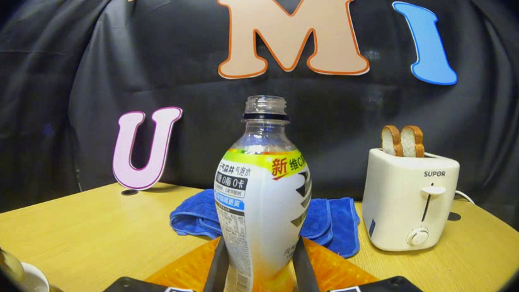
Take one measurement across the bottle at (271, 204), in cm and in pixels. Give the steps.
Real span ~ 5.0 cm
Edges: (216, 204), (308, 204)
Span in the image = 308 - 216 = 92 px
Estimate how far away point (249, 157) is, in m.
0.098
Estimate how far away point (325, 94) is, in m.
0.444
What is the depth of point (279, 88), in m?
0.472
